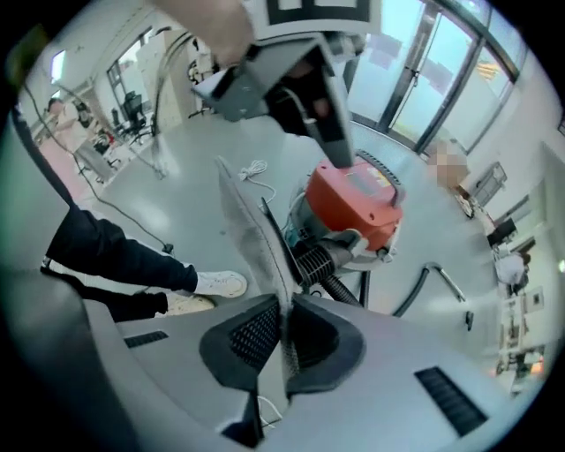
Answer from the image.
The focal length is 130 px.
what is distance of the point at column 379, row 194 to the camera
21.5 centimetres

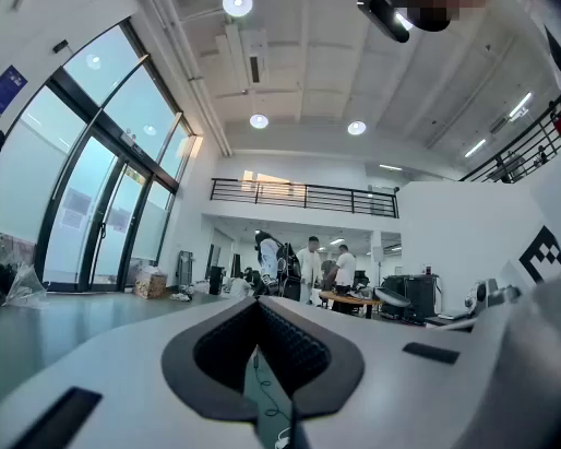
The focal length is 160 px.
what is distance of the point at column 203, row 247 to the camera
522.8 centimetres

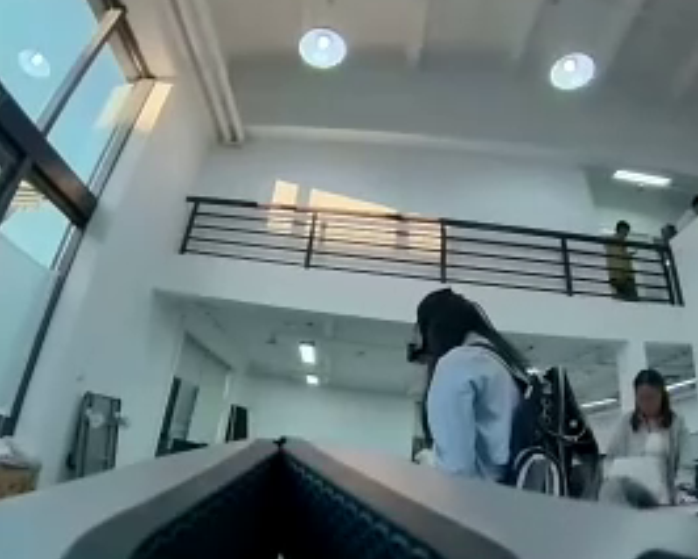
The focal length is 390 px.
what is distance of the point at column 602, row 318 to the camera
456.3 centimetres

